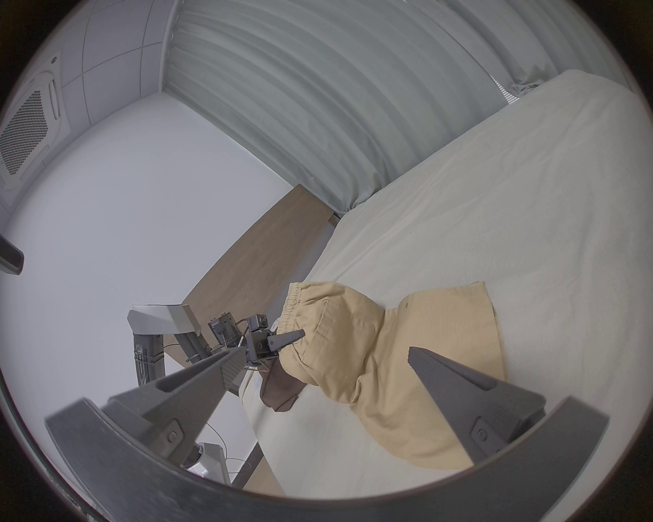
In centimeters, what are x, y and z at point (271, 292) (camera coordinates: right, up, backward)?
(-32.7, -18.3, -103.3)

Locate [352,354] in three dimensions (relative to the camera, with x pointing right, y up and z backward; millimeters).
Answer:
(45, -158, -278)

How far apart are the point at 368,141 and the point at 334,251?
0.760 meters

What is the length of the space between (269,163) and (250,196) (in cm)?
38.0

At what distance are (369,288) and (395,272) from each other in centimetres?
9.2

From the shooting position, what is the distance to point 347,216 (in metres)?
1.323

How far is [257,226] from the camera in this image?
44.45 inches

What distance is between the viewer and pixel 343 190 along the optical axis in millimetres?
1324

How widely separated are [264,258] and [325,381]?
94.6 cm

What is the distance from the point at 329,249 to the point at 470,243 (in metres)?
0.870

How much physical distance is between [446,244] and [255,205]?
48.24 inches

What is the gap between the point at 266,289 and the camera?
102.4 centimetres

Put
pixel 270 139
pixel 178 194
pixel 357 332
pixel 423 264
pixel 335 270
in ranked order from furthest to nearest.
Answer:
pixel 270 139 → pixel 178 194 → pixel 335 270 → pixel 423 264 → pixel 357 332

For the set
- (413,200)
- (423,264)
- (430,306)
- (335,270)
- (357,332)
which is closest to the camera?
(430,306)

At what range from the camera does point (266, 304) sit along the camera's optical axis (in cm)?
99.4

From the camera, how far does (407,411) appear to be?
17.1 cm

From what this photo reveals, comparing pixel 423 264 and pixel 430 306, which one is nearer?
pixel 430 306

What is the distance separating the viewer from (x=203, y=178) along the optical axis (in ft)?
3.488

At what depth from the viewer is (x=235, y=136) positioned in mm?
1232

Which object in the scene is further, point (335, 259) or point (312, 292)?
point (335, 259)

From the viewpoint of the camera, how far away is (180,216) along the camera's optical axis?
915 millimetres

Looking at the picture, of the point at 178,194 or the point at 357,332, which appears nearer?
the point at 357,332

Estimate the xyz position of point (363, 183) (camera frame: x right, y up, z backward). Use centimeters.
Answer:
(27.8, 57.5, -120.7)
